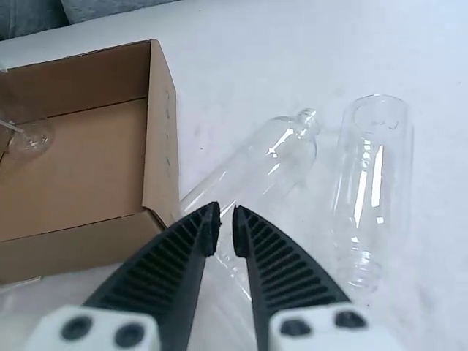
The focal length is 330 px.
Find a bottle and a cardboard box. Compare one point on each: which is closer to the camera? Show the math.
Bottle: at (371, 199), depth ≈ 21.8 cm
Cardboard box: at (82, 205), depth ≈ 24.2 cm
Depths: 21.8 < 24.2
Answer: bottle
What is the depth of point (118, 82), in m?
0.287
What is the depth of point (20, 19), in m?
0.397
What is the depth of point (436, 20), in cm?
33.9
